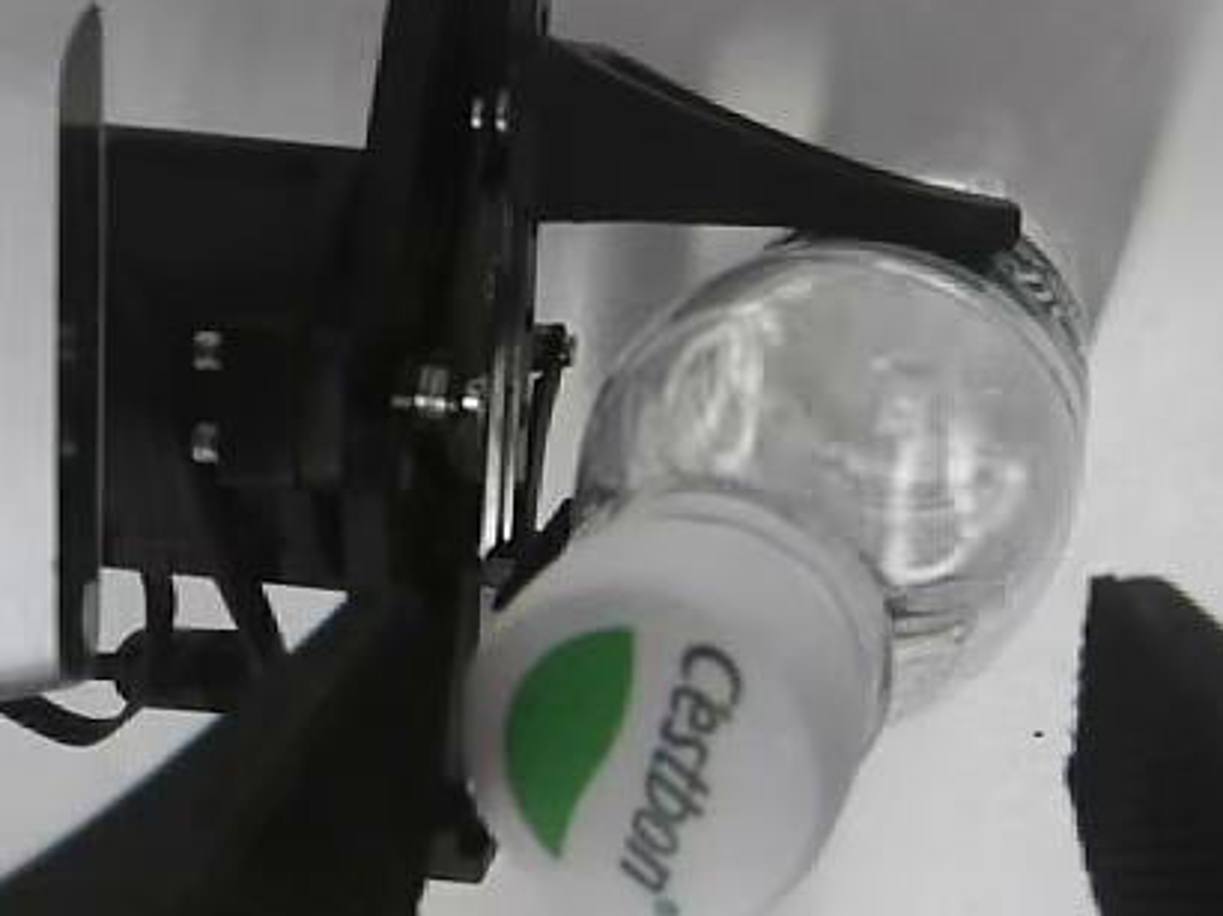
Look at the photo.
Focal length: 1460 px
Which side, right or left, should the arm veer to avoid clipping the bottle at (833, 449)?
Left
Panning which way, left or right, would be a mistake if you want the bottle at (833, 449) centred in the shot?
Left
